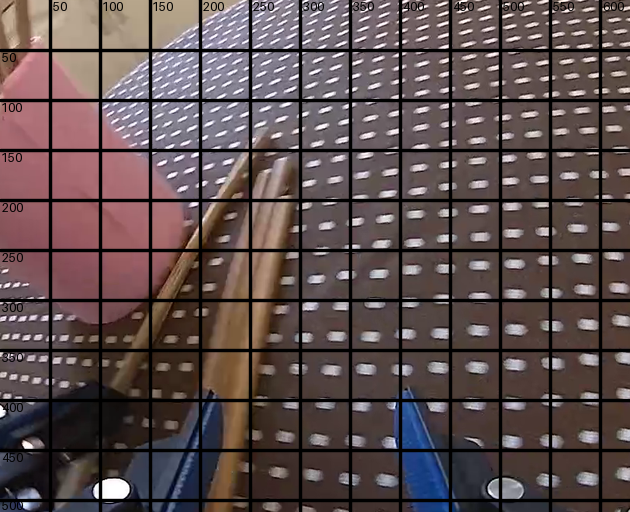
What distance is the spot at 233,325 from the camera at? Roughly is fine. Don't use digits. Nineteen centimetres.
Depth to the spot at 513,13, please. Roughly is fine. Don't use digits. Twenty-four centimetres.
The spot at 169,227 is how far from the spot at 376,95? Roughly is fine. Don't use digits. Twelve centimetres.
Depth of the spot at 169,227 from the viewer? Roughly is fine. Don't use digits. Twenty-two centimetres.
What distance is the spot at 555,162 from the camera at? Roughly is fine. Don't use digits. Eighteen centimetres.
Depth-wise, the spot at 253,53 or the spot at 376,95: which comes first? The spot at 376,95.
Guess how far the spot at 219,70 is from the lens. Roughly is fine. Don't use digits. Thirty-one centimetres.
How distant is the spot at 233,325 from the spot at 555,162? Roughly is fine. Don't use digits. Fifteen centimetres.
